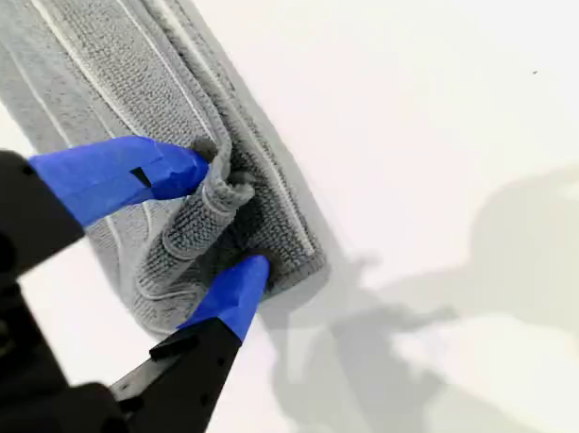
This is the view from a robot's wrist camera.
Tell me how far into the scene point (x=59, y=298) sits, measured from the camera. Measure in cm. 22.4 cm
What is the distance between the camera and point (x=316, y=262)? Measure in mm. 159 mm
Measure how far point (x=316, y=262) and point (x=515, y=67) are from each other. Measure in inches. 3.5 in
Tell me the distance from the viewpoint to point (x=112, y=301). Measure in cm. 20.7 cm
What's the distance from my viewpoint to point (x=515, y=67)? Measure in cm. 12.1 cm
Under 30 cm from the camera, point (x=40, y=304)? yes
